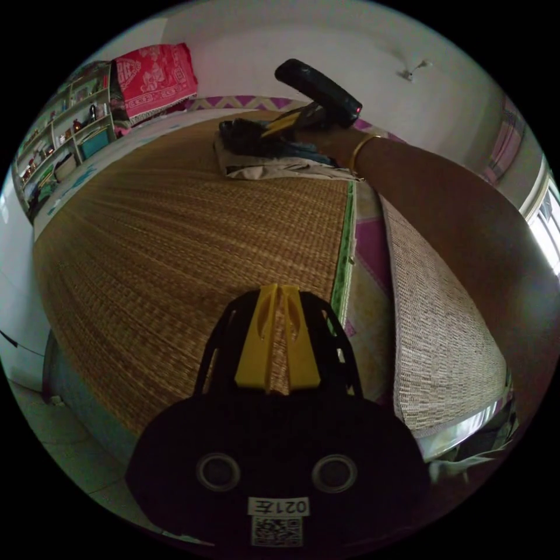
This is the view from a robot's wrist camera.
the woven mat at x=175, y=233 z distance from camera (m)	0.22
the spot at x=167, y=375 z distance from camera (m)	0.14
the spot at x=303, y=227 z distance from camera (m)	0.27
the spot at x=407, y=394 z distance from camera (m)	0.17
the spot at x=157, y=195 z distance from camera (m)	0.27
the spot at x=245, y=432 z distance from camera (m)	0.04
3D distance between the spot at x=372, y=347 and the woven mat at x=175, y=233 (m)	0.35
